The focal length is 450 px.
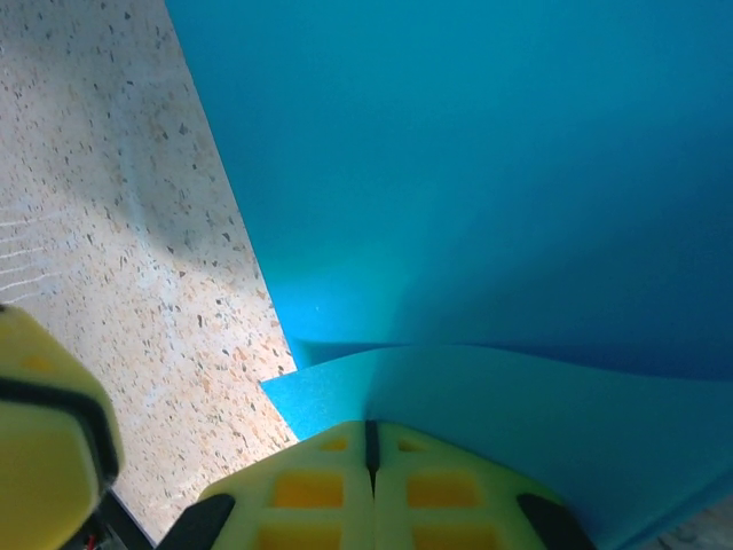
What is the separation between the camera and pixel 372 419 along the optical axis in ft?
0.298

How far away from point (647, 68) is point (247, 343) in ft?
0.328

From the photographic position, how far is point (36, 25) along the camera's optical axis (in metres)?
0.138

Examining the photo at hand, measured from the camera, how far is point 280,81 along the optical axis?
7.8 cm

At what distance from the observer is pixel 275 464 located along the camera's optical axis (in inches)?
2.81

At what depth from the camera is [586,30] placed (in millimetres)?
48

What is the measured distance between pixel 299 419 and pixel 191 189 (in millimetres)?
62

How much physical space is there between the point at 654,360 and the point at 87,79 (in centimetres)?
15.2

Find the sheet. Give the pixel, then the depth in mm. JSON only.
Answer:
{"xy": [481, 172], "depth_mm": 60}

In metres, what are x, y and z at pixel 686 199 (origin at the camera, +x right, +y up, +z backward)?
(0.034, 0.008, -0.047)

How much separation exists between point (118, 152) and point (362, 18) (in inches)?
3.82

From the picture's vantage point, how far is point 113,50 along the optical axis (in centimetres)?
11.3

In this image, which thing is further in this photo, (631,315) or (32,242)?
(32,242)

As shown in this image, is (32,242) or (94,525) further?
(94,525)

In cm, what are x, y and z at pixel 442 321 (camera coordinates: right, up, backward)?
(1.2, -0.7, -7.2)

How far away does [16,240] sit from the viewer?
242 mm

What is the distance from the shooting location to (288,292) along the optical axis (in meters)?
0.097

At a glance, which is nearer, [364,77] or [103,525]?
[364,77]
